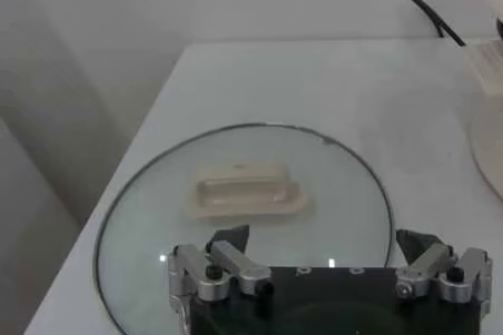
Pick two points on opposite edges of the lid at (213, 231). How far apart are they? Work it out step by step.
Actual size ≈ 28.6 cm
Opposite edges: (95, 280), (370, 168)
Size in pixels = √((370 − 95)² + (280 − 168)²) = 297 px
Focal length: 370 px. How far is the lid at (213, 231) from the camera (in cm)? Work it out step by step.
Distance from the camera = focal length × actual size / size in pixels = 370 × 28.6 / 297 = 35.6 cm
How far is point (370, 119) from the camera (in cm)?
48.1
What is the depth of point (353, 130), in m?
0.465
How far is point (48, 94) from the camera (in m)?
0.701
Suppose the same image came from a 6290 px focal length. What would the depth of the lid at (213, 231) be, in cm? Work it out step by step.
Distance from the camera = focal length × actual size / size in pixels = 6290 × 28.6 / 297 = 605.7 cm
